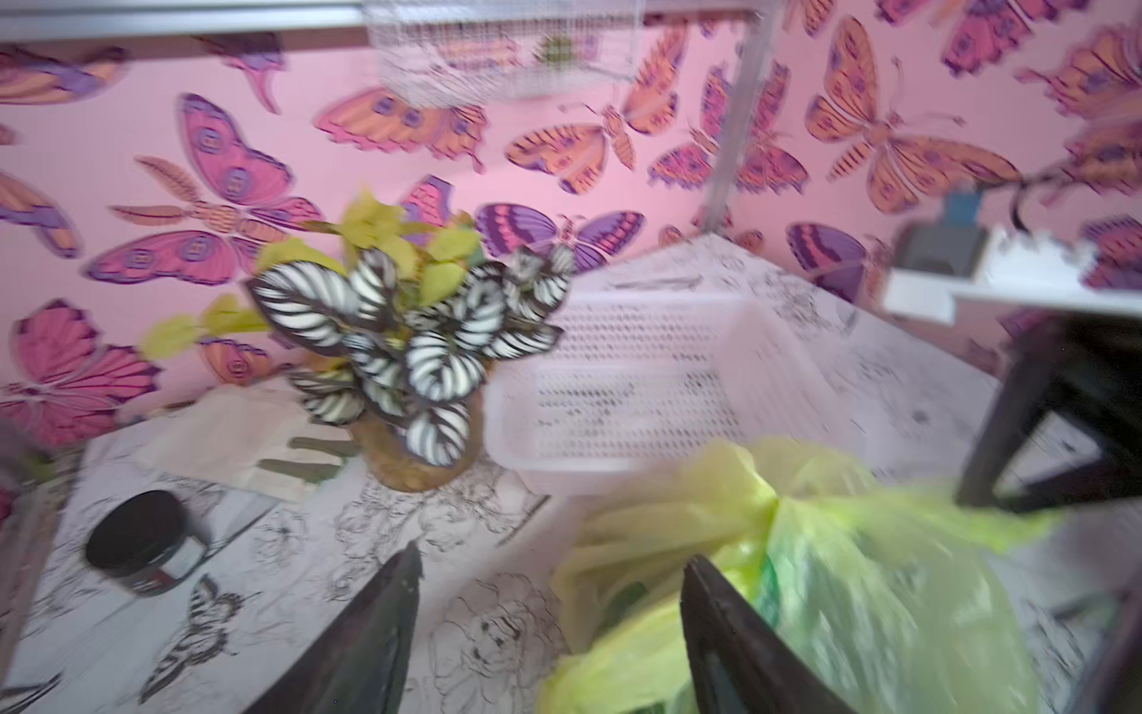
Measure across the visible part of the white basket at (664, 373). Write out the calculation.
Actual size: about 36.1 cm
Edges: (486, 409), (807, 354)
Size in the image = sqrt((807 - 486)^2 + (409 - 354)^2) = 326 px
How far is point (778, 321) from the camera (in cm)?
49.7
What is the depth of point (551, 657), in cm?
33.3
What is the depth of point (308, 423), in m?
0.50
